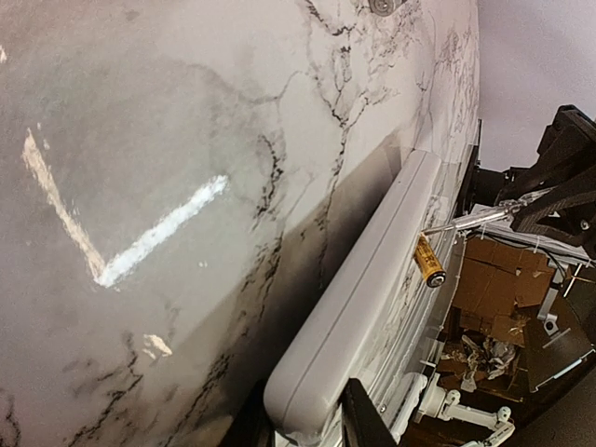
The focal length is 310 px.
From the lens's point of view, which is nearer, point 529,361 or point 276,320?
point 276,320

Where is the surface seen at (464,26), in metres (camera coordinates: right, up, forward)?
(0.189, 0.240, 0.285)

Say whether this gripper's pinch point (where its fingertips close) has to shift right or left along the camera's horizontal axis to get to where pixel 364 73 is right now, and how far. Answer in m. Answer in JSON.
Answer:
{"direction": "right", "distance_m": 0.021}

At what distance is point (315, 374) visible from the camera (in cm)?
6.6

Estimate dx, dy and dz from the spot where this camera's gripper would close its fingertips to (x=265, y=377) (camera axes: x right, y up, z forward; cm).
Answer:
(-1.3, 0.5, 0.1)

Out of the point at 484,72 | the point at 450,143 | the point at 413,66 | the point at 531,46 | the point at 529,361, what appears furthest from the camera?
the point at 529,361

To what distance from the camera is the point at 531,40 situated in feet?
1.371

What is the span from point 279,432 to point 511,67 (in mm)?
696

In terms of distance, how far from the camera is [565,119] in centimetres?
15.0

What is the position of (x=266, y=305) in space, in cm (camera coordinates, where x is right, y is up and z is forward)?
(-1.0, -2.1, 8.6)

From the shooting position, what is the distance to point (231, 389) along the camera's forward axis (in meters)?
0.080

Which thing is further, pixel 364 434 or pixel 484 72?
pixel 484 72

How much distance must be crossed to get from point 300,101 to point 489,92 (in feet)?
2.139

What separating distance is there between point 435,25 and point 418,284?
0.224 m

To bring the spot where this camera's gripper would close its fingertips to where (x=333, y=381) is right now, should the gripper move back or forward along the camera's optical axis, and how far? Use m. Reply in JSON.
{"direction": "back", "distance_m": 0.028}

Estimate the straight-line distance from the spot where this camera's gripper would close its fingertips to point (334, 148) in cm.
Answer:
7.9

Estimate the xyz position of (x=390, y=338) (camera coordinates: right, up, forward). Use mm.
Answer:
(71, -89, 240)

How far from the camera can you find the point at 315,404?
0.062 m

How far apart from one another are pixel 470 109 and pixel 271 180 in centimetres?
45.4

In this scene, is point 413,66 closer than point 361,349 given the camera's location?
No

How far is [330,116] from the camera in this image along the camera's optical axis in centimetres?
9.1

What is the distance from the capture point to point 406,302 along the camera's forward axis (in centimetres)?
25.0

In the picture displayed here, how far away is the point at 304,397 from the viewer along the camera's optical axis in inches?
2.46

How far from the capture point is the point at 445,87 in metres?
0.226

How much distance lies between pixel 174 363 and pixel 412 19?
182 mm

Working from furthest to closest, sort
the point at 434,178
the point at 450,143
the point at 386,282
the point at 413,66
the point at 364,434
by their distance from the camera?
the point at 450,143 > the point at 413,66 > the point at 434,178 > the point at 386,282 > the point at 364,434
